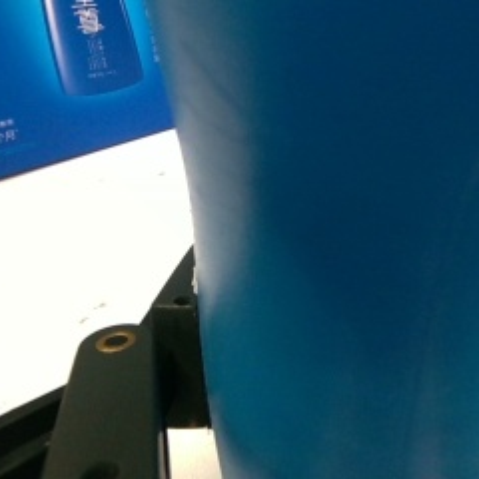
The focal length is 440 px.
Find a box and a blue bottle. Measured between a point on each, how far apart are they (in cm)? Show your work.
Box: pixel (22, 82), depth ≈ 30.5 cm
Blue bottle: pixel (94, 44), depth ≈ 33.0 cm
Difference across the image ≈ 5.5 cm
Depth difference = 33.0 − 30.5 = 2.5 cm
Straight-line distance = √(difference across the image² + depth difference²) = √(5.5² + 2.5²) = 6.0 cm
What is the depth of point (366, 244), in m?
0.049
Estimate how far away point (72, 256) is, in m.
0.238
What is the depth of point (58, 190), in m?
0.305
